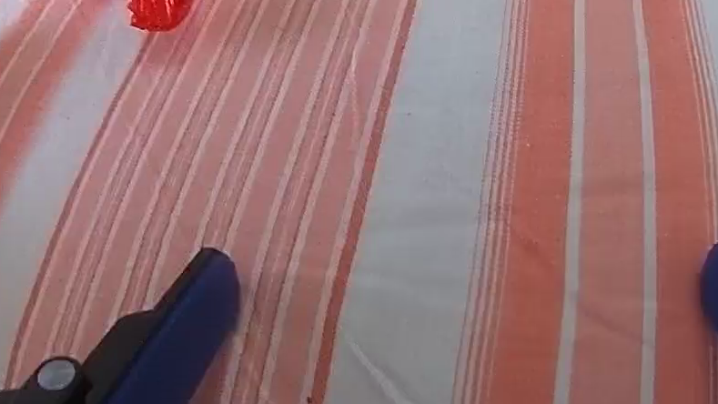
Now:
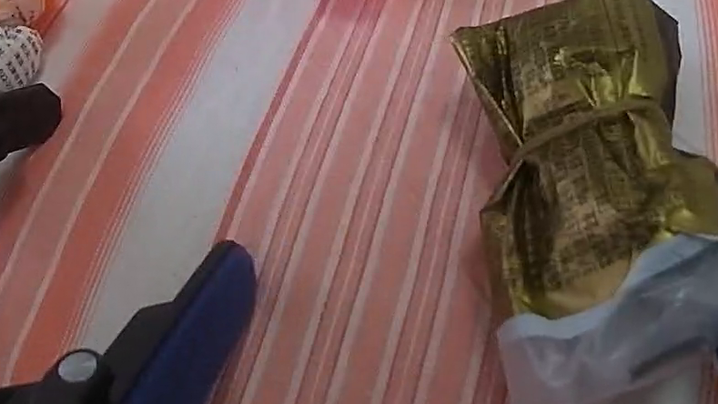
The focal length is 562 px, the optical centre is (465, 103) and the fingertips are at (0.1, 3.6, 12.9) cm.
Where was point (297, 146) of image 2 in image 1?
[103, 190]
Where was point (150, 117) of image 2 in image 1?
[5, 163]
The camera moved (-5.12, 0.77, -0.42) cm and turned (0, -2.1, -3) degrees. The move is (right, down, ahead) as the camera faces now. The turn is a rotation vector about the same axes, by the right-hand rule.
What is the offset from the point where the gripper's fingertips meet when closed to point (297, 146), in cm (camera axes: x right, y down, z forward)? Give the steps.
Same point in image 1: (103, 190)
Lens distortion: too large to triangulate
Depth ≈ 13.2 cm
Right of the camera ≈ -4.1 cm
Down from the camera ≈ 1.1 cm
From the fingertips = (right, down, depth) − fingertips = (-4.1, 1.1, 13.2) − (0.1, 3.6, 12.9) = (-4.2, -2.5, 0.3) cm
Between the fingers? no
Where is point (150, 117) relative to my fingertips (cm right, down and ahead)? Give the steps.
Same point in image 1: (5, 163)
Lens distortion: too large to triangulate
Depth ≈ 13.9 cm
Right of the camera ≈ -8.8 cm
Down from the camera ≈ 0.4 cm
From the fingertips = (right, down, depth) − fingertips = (-8.8, 0.4, 13.9) − (0.1, 3.6, 12.9) = (-8.9, -3.2, 1.0) cm
Between the fingers? no
